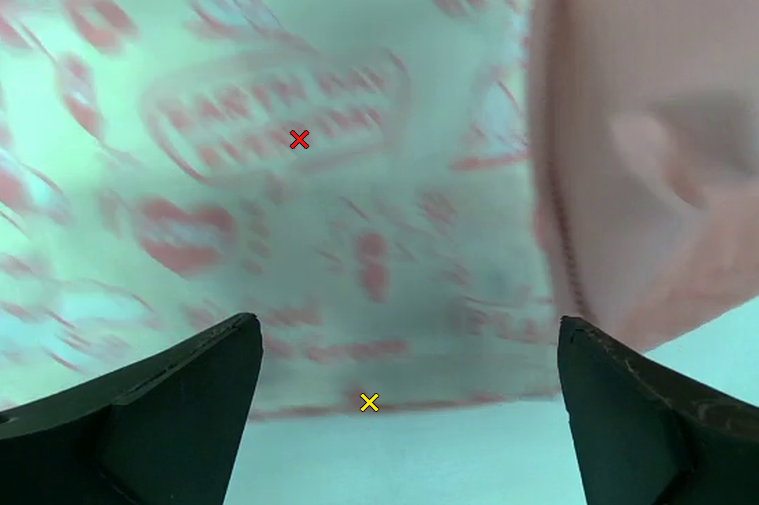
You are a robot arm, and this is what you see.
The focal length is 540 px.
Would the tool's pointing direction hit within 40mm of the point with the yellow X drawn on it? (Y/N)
N
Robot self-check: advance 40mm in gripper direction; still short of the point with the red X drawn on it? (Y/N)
Y
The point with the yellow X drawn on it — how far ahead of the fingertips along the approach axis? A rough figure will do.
Looks like 16mm.
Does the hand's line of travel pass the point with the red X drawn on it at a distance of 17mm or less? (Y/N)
N
